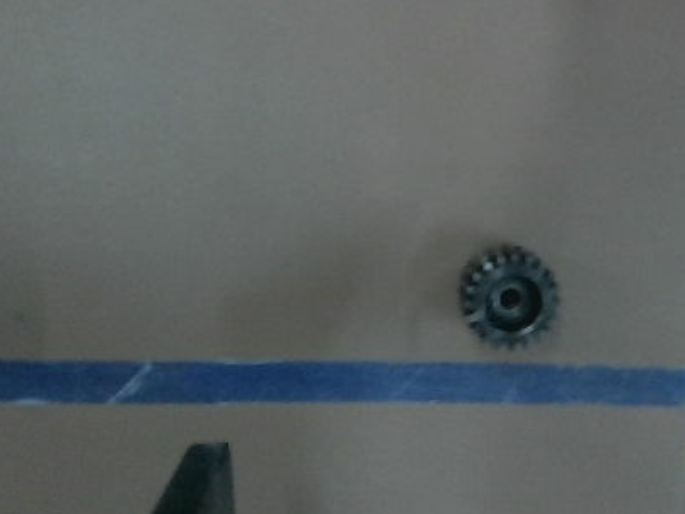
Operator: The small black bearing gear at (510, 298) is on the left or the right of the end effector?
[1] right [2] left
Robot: 1
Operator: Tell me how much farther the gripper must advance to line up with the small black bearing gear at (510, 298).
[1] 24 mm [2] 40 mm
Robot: 1
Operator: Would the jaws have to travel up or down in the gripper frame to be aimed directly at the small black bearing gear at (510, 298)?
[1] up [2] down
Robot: 1
